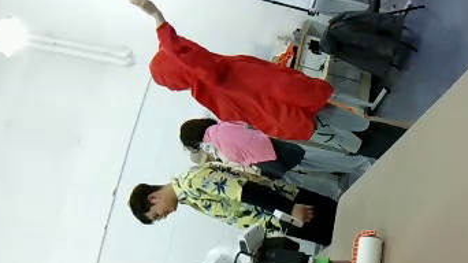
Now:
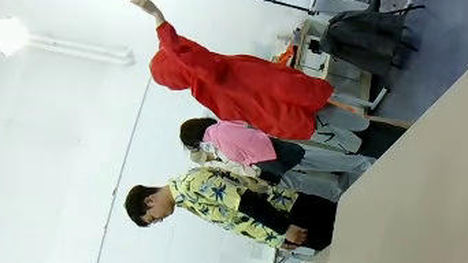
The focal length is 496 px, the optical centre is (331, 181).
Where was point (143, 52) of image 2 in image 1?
[143, 53]
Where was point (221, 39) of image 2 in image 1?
[220, 39]
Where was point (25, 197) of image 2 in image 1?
[25, 198]
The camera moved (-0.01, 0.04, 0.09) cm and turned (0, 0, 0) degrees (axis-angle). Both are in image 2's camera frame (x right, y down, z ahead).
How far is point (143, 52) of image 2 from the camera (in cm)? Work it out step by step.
Same point in image 1: (143, 53)
Lens distortion: too large to triangulate
Depth by eye ~ 445.9 cm
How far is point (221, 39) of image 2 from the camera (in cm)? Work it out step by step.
Same point in image 1: (220, 39)
Lens distortion: too large to triangulate
Depth by eye ~ 426.6 cm
